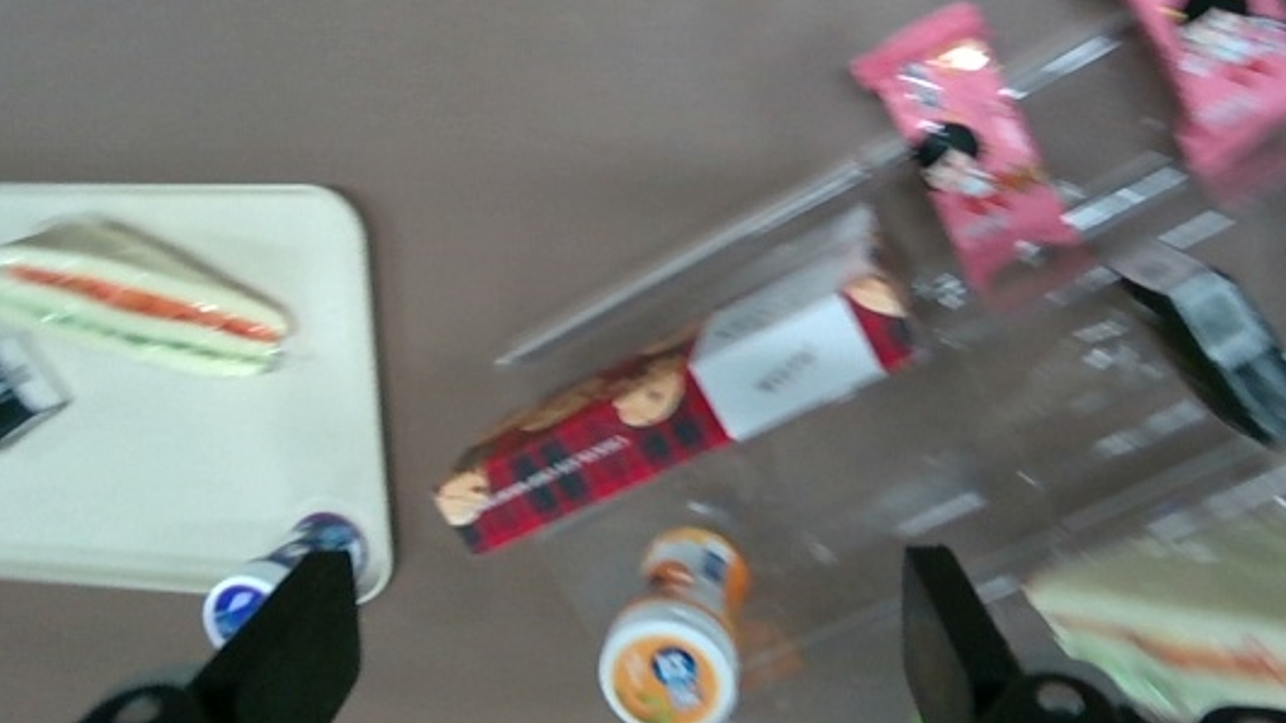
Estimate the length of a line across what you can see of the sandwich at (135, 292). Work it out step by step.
Real span ≈ 7.5 cm
Edges: (119, 351), (152, 235)
Apparent span = sqrt((152 - 119)^2 + (351 - 235)^2) = 121 px
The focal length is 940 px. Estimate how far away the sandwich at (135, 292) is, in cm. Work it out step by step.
Distance from the camera = focal length * real span / apparent span = 940 * 7.5 / 121 = 58.3 cm
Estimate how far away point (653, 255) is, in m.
0.523
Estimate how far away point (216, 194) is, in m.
0.559
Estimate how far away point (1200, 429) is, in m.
0.483
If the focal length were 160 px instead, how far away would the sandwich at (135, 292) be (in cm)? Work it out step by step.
Distance from the camera = focal length * real span / apparent span = 160 * 7.5 / 121 = 9.9 cm
